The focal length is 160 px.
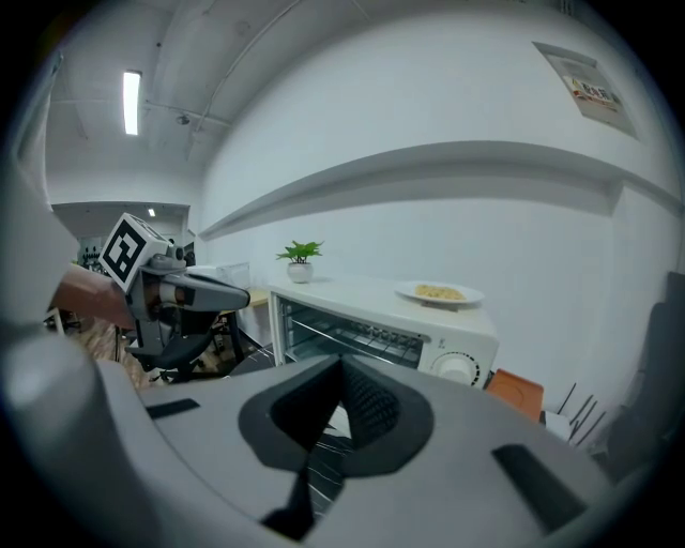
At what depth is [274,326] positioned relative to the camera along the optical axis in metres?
0.369

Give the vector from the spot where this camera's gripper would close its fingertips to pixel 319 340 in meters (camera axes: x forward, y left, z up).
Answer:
(0.356, 0.071, -0.147)

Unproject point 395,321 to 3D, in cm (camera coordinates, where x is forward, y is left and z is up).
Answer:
(18.3, -6.0, -5.6)

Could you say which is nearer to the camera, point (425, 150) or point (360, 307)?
point (360, 307)

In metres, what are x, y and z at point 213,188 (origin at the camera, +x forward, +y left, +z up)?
(1.931, 2.055, 1.339)

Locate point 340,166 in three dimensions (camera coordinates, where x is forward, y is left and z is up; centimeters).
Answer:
(69.2, 2.1, 52.1)

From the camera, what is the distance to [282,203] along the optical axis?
1.182 meters

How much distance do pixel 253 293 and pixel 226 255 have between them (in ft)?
3.991

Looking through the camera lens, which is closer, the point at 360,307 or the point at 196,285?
the point at 196,285

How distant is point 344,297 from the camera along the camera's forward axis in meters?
0.261

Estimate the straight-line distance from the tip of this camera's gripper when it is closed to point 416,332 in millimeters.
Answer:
108

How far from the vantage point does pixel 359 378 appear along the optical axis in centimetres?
8.3

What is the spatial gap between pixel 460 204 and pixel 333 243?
676mm

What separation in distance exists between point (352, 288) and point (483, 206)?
0.664 meters

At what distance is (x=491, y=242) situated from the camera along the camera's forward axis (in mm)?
514

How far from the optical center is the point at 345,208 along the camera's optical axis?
0.874 metres

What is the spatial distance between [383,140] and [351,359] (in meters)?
0.781

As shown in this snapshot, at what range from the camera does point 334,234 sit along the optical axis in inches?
36.44

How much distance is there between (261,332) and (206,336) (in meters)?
0.610

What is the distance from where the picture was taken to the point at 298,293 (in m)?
0.291

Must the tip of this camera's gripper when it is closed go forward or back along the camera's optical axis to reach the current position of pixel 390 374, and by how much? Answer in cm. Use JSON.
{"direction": "back", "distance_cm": 2.9}

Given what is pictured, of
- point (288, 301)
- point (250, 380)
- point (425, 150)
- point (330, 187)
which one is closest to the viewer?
point (250, 380)

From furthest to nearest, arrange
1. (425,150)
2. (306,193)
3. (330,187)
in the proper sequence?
(306,193) → (330,187) → (425,150)

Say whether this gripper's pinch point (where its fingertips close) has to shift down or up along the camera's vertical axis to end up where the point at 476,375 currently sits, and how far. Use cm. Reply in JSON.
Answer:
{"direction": "down", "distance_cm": 5.5}

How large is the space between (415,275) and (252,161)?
1668 mm

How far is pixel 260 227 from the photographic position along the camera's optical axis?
1375 millimetres

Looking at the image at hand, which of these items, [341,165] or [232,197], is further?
[232,197]
